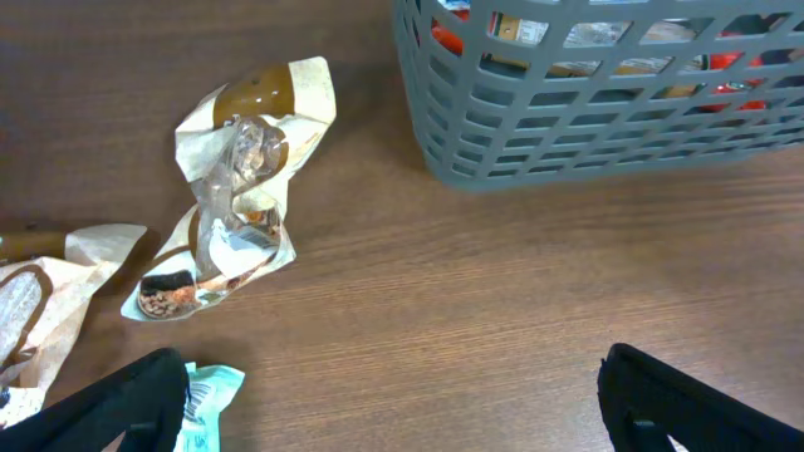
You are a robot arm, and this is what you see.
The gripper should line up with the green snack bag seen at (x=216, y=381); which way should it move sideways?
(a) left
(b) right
a
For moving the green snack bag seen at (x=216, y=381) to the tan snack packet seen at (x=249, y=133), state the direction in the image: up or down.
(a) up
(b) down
a
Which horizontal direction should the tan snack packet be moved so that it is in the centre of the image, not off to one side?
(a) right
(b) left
a
